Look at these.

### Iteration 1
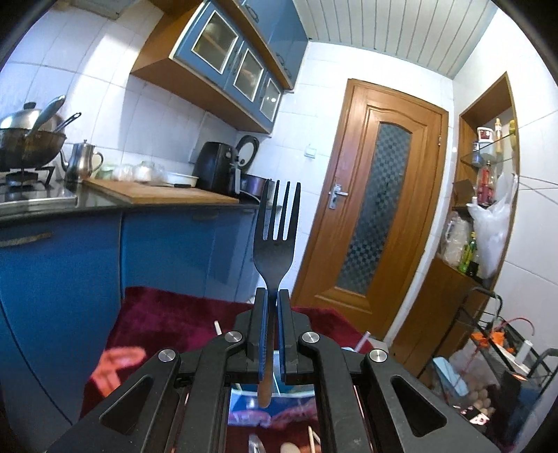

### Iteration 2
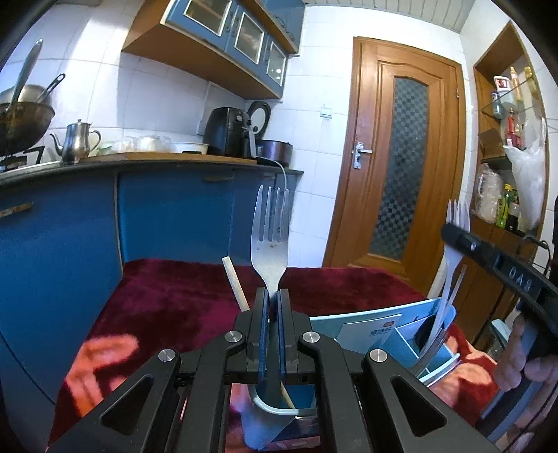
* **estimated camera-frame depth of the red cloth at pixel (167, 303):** 269 mm
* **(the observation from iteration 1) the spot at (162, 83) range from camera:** 755 mm
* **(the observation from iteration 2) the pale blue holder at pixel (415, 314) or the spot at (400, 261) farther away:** The spot at (400, 261)
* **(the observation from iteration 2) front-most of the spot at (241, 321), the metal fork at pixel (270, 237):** The spot at (241, 321)
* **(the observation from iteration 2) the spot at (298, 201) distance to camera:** 1509 mm
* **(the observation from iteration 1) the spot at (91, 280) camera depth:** 383 mm
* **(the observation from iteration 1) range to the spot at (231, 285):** 1262 mm
